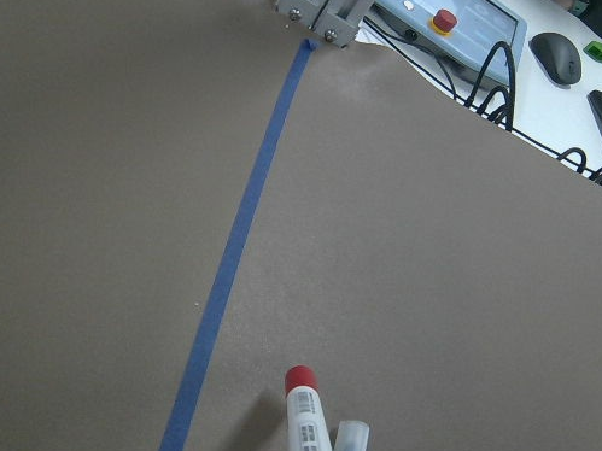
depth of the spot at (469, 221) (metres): 0.428
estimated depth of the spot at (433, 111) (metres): 0.488
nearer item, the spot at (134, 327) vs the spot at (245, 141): spot at (134, 327)
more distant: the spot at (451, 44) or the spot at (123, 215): spot at (451, 44)
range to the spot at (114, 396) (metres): 0.240
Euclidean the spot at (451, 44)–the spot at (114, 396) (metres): 0.648
